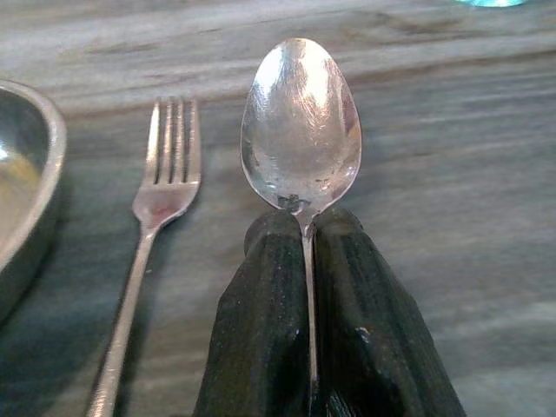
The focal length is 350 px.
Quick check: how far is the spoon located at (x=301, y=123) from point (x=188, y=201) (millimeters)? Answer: Around 48 millimeters.
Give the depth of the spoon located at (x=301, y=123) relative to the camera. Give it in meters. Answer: Around 0.117 meters.
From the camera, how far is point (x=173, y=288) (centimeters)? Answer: Around 10.4 centimeters.
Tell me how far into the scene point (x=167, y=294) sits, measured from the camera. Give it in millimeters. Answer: Around 103 millimeters.
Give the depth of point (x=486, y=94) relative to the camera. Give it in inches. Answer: Around 6.4 inches.
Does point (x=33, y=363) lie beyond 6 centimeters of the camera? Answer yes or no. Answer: Yes.
